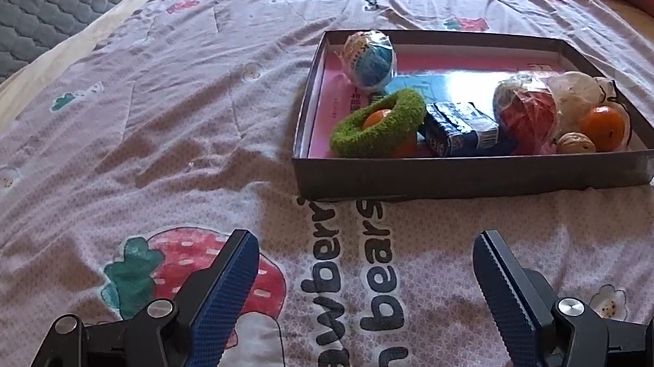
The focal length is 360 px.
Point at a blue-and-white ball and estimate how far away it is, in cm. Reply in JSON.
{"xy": [368, 58], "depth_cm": 31.1}
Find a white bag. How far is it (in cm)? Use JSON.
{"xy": [576, 90], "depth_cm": 27.1}
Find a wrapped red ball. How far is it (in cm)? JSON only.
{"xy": [525, 114], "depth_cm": 24.5}
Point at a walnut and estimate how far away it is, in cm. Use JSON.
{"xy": [576, 142], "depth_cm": 23.4}
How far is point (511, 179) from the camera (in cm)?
22.9
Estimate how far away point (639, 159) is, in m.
0.23
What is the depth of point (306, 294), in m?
0.18
